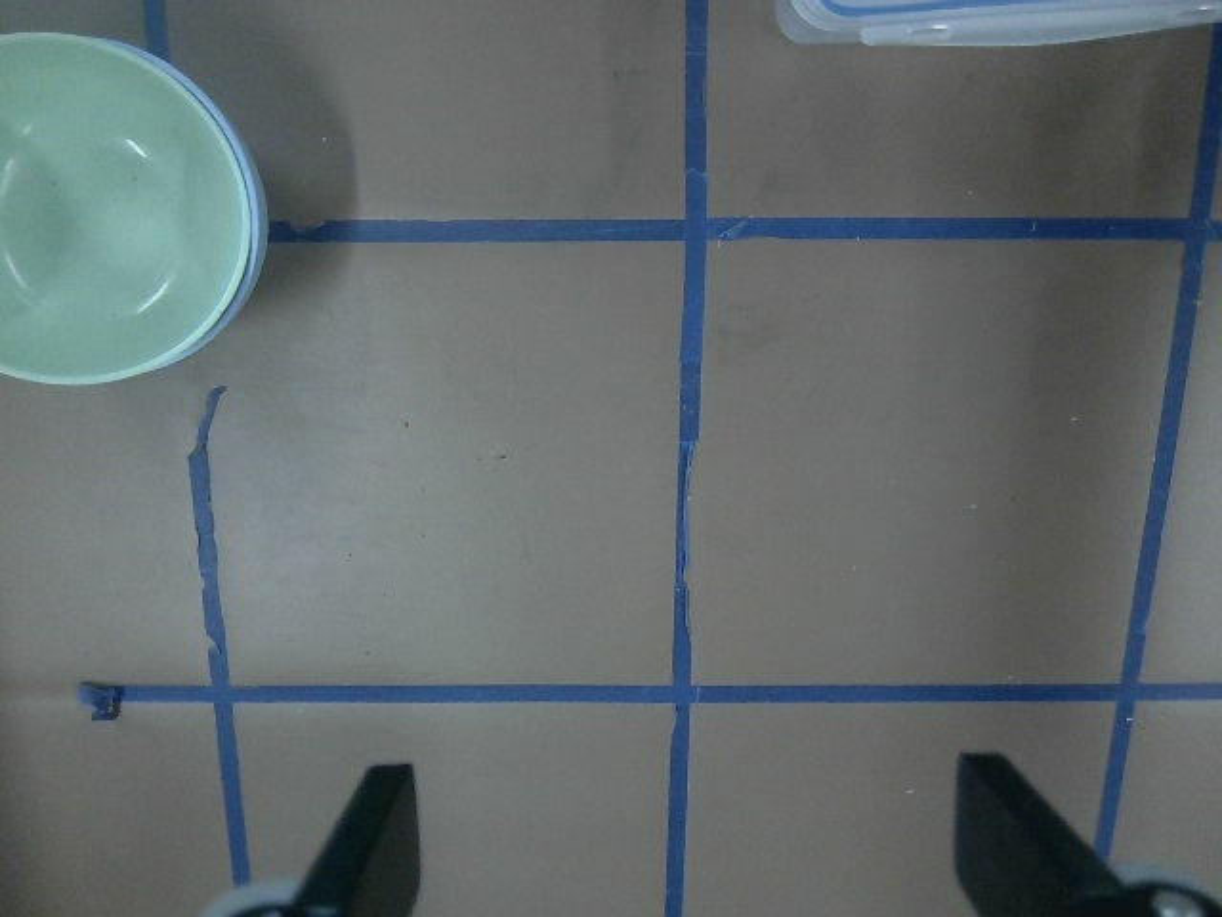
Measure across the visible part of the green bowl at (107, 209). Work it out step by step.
Actual span ≈ 13.0 cm
Edge pixels: (134, 48), (134, 375)
Span in pixels = 375 - 48 = 327 px
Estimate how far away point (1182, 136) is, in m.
0.411
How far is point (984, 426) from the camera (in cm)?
44.1
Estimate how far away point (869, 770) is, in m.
0.486
